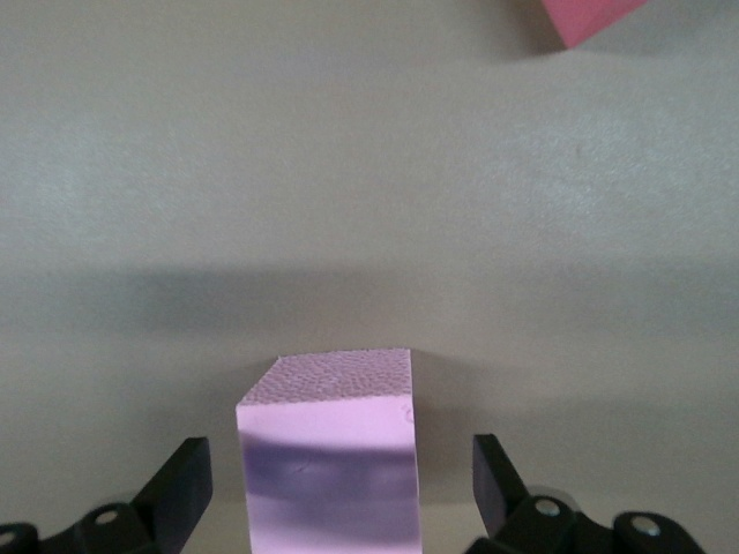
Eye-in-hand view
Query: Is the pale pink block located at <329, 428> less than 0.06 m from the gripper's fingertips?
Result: yes
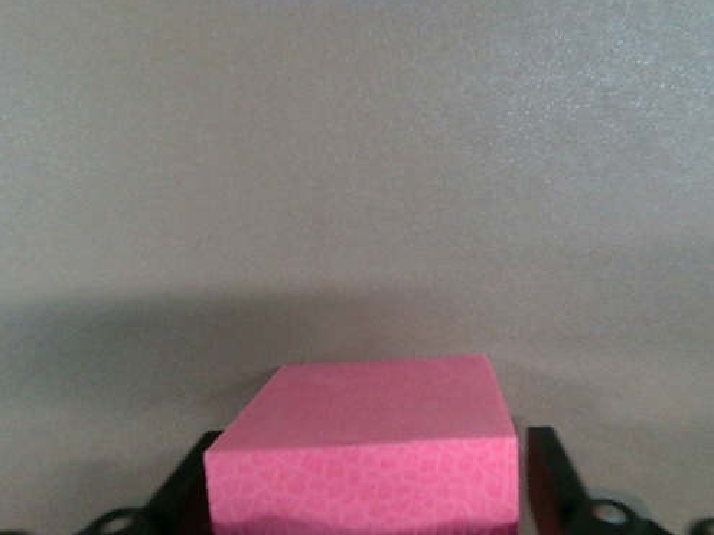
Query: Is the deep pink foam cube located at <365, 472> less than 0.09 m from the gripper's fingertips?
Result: yes
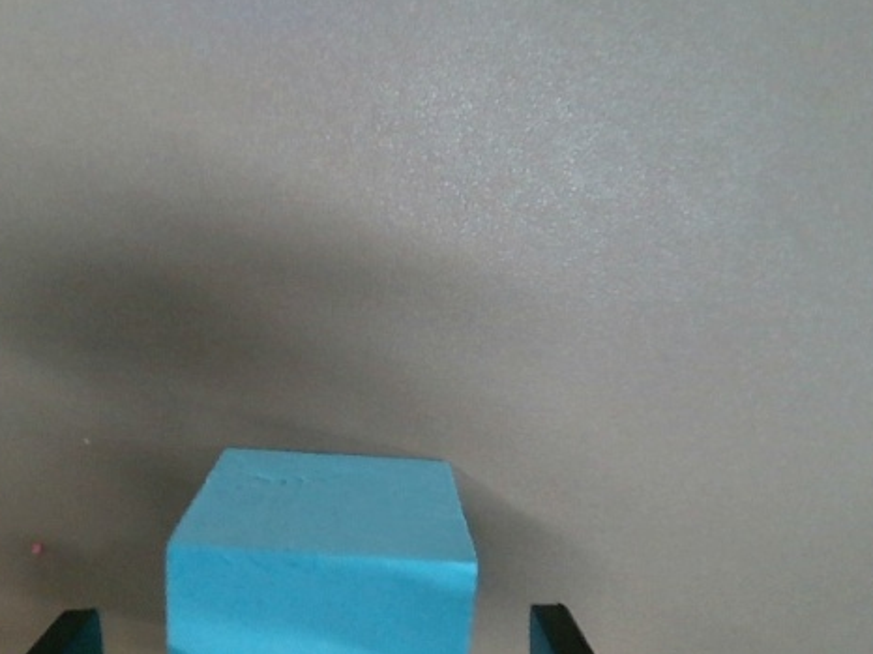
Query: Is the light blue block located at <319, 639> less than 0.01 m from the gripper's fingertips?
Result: no
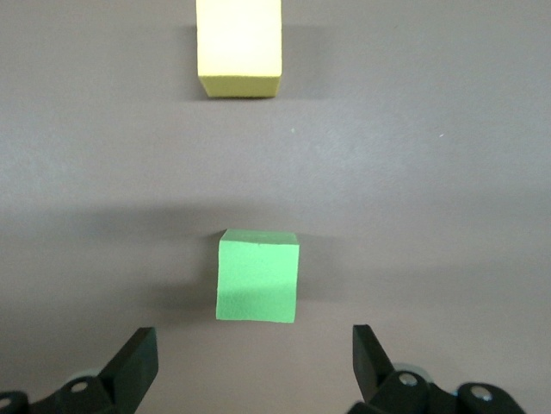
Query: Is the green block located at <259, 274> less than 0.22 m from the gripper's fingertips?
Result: yes
